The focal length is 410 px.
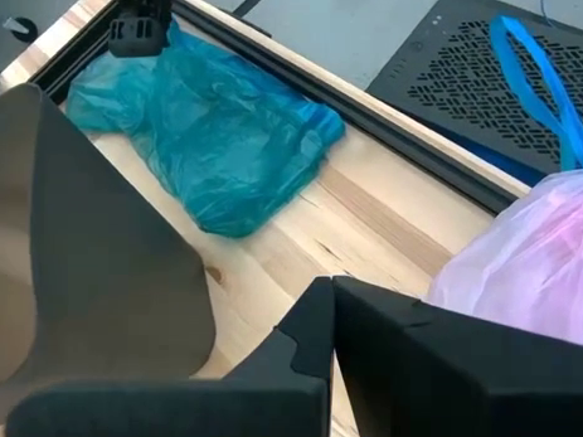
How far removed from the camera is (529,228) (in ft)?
0.795

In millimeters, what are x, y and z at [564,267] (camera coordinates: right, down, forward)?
(156, 28, 229)

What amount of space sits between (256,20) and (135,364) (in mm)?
1730

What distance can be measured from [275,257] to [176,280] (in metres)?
0.108

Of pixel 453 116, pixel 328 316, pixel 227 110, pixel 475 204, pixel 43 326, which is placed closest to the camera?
pixel 328 316

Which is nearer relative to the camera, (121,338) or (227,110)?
(121,338)

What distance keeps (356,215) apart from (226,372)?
0.203m

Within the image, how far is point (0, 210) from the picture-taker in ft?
1.134

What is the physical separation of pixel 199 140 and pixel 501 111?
45.9 centimetres

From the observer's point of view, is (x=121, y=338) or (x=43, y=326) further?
(x=121, y=338)

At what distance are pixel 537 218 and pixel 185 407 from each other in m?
0.259

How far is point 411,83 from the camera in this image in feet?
2.261

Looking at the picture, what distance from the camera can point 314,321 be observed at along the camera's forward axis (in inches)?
3.05

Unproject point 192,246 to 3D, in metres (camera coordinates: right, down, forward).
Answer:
(-0.109, 0.030, 0.445)

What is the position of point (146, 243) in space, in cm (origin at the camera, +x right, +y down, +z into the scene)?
(-11.9, 2.1, 33.3)

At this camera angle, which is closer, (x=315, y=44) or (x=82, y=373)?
(x=82, y=373)

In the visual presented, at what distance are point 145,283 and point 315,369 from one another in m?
0.274

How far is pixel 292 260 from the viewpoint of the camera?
421 millimetres

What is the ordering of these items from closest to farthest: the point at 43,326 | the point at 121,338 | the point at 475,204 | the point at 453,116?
the point at 43,326 < the point at 121,338 < the point at 475,204 < the point at 453,116

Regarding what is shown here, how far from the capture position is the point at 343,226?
419 mm

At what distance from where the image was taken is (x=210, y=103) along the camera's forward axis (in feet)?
1.715

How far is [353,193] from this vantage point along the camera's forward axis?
430 millimetres

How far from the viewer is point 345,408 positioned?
13.89 inches
